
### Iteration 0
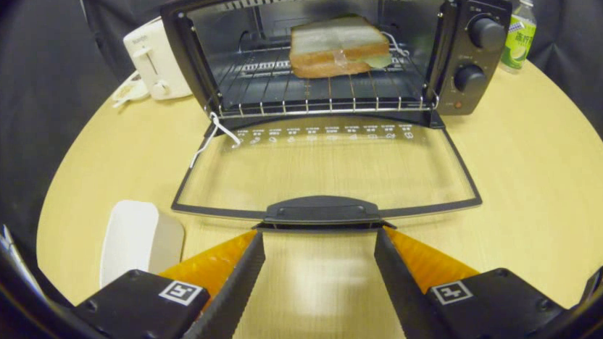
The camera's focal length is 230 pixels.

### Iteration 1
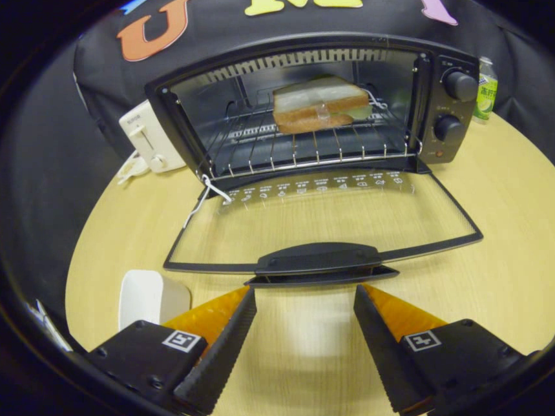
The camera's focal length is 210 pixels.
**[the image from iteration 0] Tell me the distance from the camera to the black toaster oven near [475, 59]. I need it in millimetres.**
154 mm

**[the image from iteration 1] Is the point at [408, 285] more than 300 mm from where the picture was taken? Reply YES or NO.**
NO

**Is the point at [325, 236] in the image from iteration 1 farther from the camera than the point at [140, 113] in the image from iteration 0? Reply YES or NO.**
NO

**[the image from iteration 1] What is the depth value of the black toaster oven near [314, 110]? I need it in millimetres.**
199 mm

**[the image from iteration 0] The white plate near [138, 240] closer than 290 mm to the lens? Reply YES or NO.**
YES

